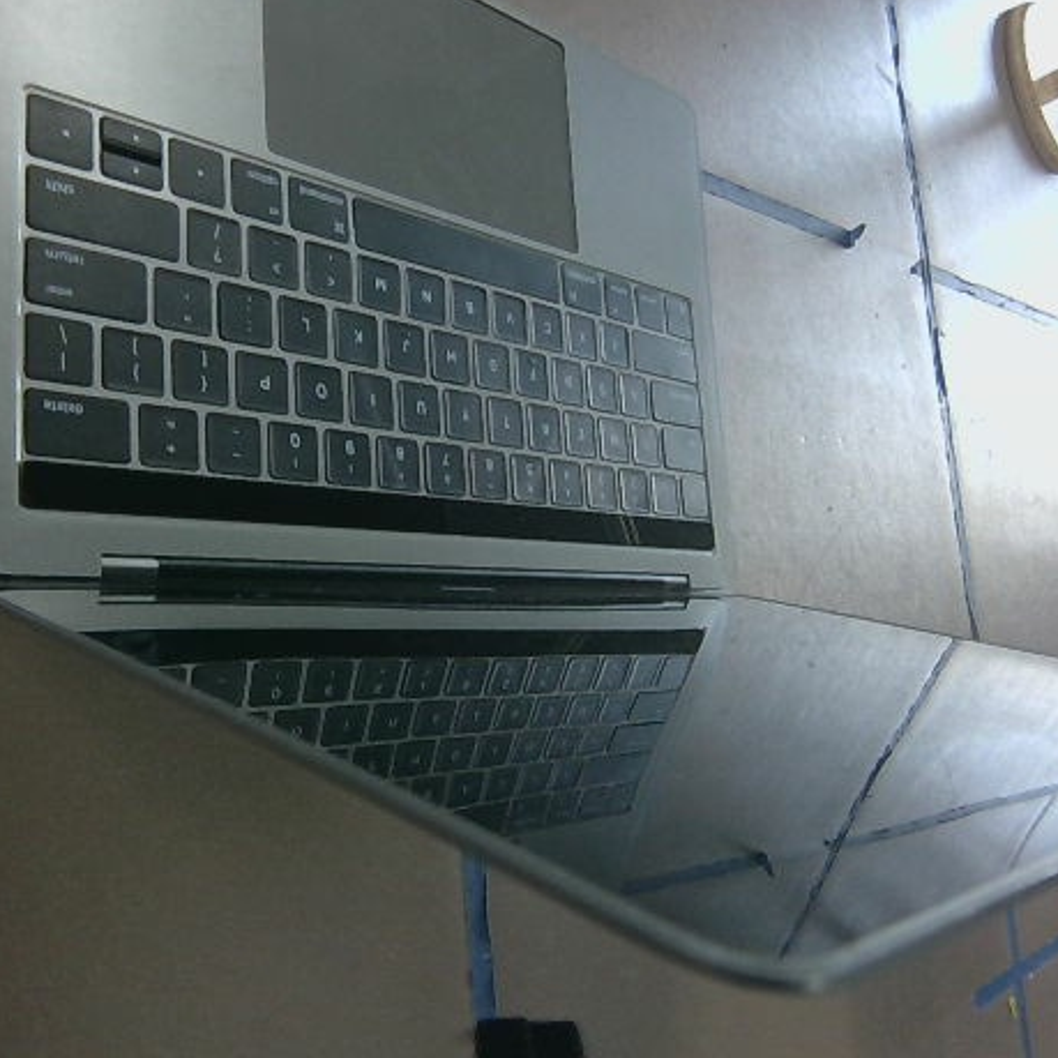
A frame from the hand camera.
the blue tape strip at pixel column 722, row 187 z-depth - 50 cm
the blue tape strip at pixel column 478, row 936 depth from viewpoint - 33 cm
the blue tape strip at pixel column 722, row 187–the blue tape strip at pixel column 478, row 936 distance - 35 cm
